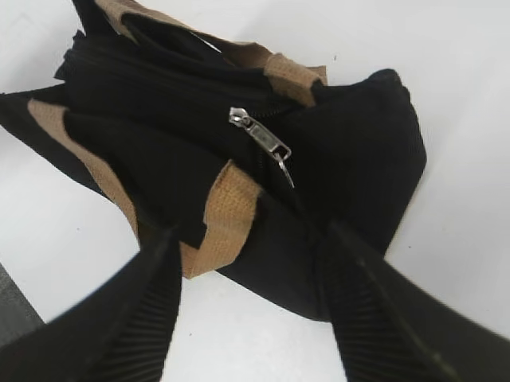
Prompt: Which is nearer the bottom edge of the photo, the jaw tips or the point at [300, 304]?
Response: The point at [300, 304] is closer to the bottom edge than the jaw tips.

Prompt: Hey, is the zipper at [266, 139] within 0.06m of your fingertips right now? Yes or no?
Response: No

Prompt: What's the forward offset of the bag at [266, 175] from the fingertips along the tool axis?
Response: Close to 79mm.

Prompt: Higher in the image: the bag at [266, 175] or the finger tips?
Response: In the image, the bag at [266, 175] appears higher than the finger tips.

